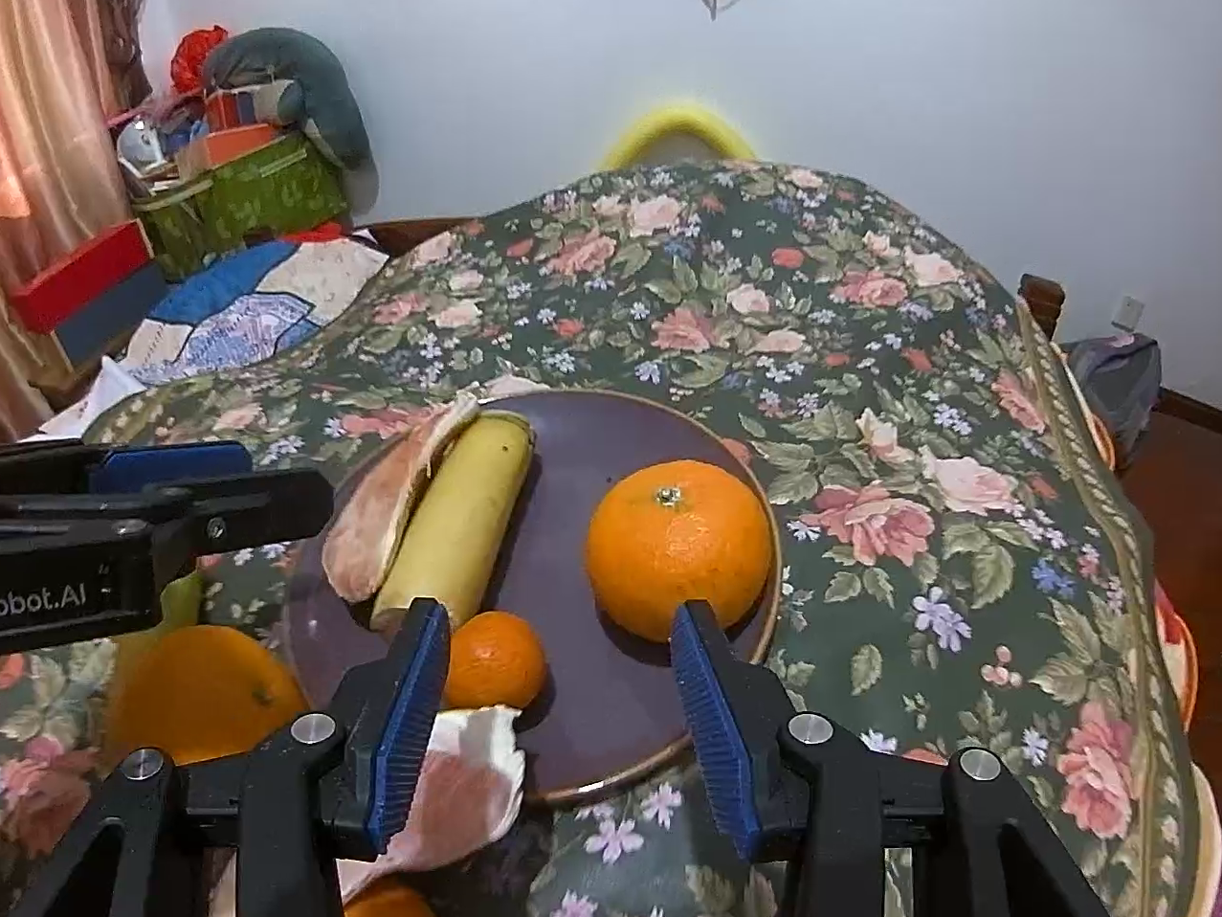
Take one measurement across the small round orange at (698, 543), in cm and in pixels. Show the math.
Actual size: about 6.1 cm
Opposite edges: (587, 569), (770, 528)
Size in pixels = sqrt((770 - 587)^2 + (569 - 528)^2) = 188 px
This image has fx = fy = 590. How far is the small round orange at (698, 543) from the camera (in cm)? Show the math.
Distance from the camera = focal length * actual size / size in pixels = 590 * 6.1 / 188 = 19.1 cm
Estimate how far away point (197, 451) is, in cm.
16.6
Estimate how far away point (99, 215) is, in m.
1.211
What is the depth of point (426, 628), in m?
0.106
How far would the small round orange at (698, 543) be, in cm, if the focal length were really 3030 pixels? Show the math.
Distance from the camera = focal length * actual size / size in pixels = 3030 * 6.1 / 188 = 98.3 cm
